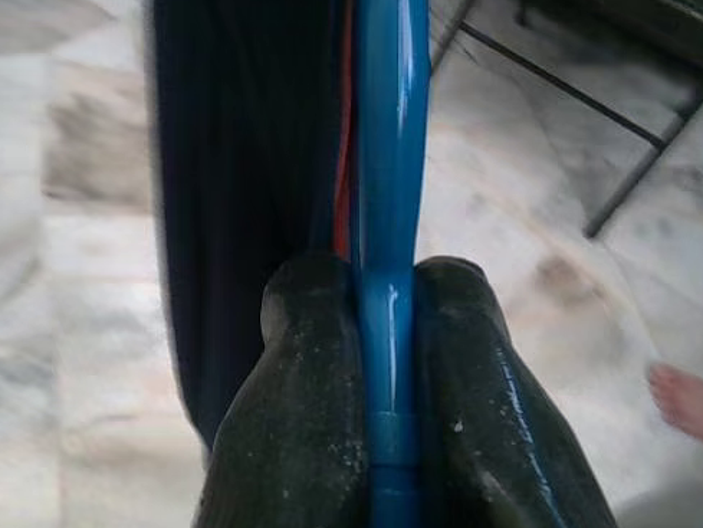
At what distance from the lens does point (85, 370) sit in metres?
0.796

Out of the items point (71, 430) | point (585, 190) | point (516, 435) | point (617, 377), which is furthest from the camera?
point (585, 190)

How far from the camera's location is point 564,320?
0.939m

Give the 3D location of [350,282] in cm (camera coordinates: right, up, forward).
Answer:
(0.0, -0.3, 8.4)

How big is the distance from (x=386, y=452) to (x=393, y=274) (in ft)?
0.080

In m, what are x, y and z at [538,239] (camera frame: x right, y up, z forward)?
(0.325, 0.043, 1.014)

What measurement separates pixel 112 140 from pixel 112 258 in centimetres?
24.6

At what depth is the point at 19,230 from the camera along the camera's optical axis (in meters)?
0.887

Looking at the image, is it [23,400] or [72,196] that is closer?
[23,400]

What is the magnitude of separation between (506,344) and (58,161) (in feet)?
3.445

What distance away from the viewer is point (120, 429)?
764 millimetres

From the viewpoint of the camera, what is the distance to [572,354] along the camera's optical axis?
910 millimetres

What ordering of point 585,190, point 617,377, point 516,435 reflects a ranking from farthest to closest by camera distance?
point 585,190 > point 617,377 > point 516,435

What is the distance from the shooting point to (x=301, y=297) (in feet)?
0.256

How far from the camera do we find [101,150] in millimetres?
987

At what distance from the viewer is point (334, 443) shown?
5.9 centimetres

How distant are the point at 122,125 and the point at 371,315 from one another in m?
1.062

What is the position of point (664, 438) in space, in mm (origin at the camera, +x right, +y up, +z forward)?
(465, -258, 867)

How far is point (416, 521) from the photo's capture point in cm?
6.8

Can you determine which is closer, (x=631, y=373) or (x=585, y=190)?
(x=631, y=373)

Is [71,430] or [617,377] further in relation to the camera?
[617,377]

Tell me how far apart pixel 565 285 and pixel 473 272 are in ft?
3.114

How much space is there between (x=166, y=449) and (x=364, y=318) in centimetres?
76.5
